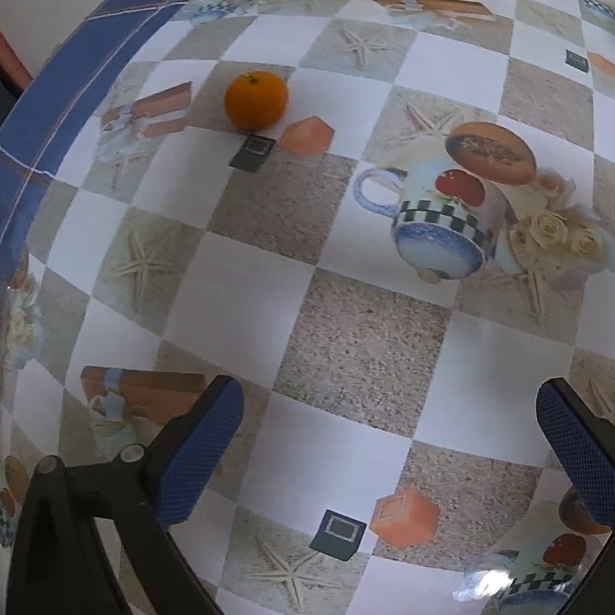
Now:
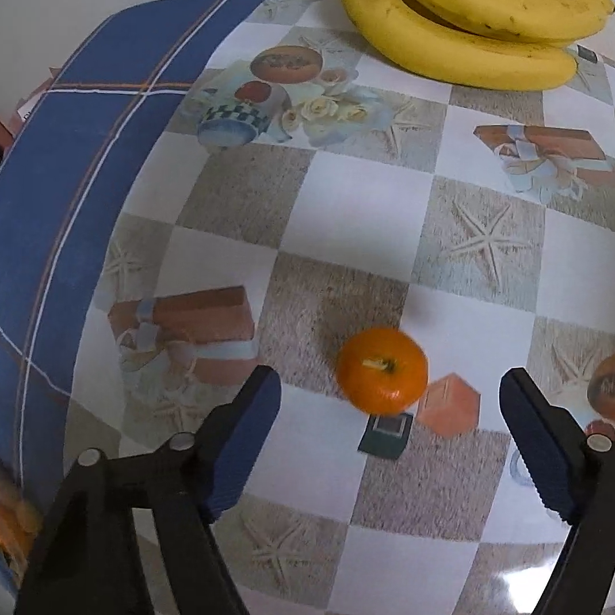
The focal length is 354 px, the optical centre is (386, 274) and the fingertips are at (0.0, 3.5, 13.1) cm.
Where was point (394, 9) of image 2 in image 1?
out of view
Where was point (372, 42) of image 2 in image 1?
out of view
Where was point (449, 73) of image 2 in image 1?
out of view
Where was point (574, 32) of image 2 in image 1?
out of view
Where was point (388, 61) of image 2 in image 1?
out of view
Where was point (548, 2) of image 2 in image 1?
out of view
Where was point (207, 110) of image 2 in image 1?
[199, 7]
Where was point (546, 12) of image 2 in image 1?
out of view
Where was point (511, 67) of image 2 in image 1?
out of view
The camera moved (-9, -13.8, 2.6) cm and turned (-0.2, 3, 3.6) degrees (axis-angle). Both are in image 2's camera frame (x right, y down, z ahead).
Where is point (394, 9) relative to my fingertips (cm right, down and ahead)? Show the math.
In image 1: out of view, so can't triangulate
Depth: about 17.7 cm
Right of the camera: about 0.5 cm
Down from the camera: about -16.7 cm
Offset = (right, down, depth) - fingertips = (0.5, -16.7, 17.7) - (0.0, 3.5, 13.1) = (0.5, -20.2, 4.6) cm
Between the fingers? no
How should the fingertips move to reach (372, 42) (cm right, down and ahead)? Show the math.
In image 1: out of view, so can't triangulate
Depth: about 19.6 cm
Right of the camera: about -0.9 cm
Down from the camera: about -15.2 cm
Offset = (right, down, depth) - fingertips = (-0.9, -15.2, 19.6) - (0.0, 3.5, 13.1) = (-0.9, -18.7, 6.5) cm
Between the fingers? no
